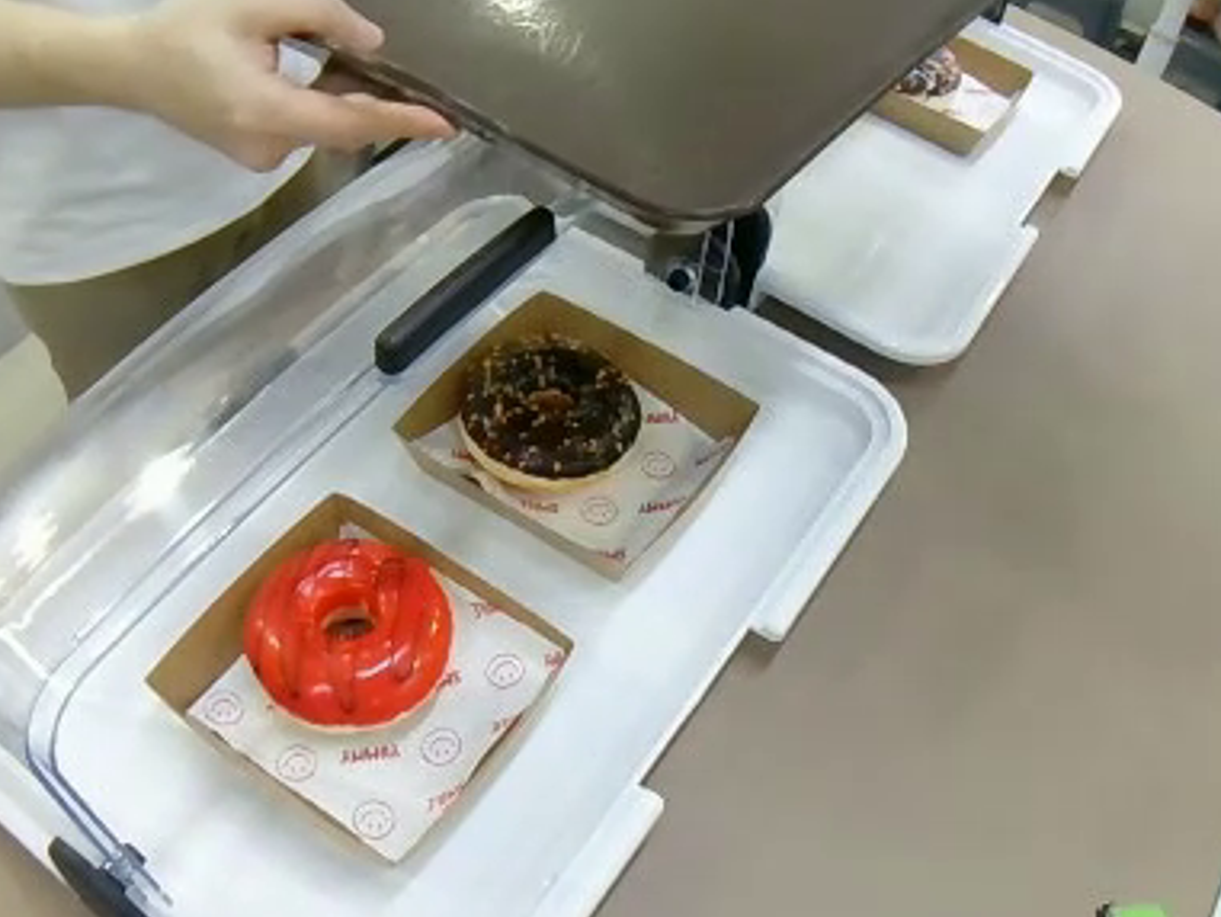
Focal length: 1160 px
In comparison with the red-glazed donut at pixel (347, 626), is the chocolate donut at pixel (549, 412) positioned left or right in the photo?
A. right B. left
A
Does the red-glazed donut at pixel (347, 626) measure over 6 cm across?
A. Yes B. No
A
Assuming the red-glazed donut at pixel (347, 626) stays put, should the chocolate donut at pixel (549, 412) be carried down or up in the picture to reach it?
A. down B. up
A
